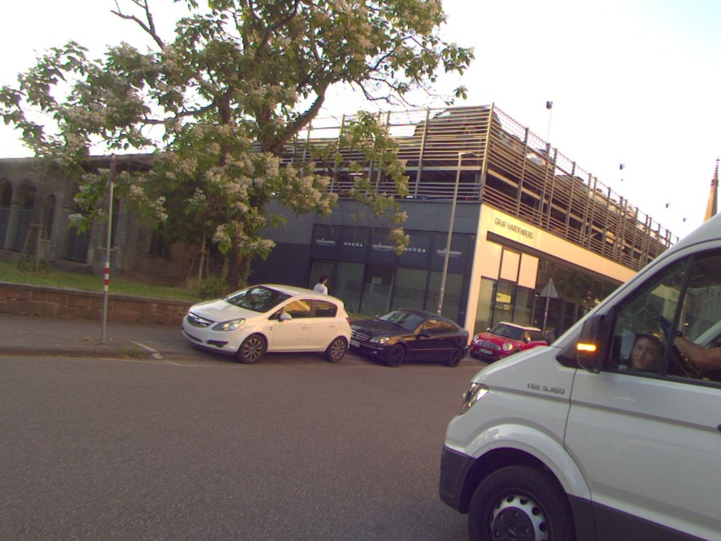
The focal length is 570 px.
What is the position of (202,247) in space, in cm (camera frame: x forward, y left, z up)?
(2725, 706, 98)

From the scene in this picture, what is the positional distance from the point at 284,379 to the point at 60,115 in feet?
19.8

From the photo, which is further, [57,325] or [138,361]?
[57,325]

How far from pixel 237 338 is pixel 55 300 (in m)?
4.28

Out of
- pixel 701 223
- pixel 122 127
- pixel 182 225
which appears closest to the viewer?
pixel 701 223

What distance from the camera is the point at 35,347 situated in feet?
32.6

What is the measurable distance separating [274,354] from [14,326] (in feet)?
15.3

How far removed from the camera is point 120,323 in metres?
13.8

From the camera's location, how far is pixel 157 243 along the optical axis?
3320 centimetres

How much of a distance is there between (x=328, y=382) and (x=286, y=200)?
166 inches

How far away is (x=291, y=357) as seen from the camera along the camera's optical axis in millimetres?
13238

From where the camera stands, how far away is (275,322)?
39.5 feet

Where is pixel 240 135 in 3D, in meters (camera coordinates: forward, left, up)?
(12.89, 2.52, 2.76)

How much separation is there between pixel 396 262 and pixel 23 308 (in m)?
15.2

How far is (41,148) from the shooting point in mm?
12198

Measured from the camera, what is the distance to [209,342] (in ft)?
37.3

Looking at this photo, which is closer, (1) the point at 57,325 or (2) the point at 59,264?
(1) the point at 57,325

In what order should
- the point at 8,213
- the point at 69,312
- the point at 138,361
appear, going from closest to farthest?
the point at 138,361, the point at 69,312, the point at 8,213

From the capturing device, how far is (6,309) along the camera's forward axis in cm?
1233

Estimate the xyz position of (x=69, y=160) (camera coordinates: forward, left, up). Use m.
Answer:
(10.61, 4.90, 1.78)

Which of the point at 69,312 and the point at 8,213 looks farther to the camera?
the point at 8,213

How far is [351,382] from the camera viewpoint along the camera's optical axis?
11.0 metres

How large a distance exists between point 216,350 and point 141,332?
2.67 meters
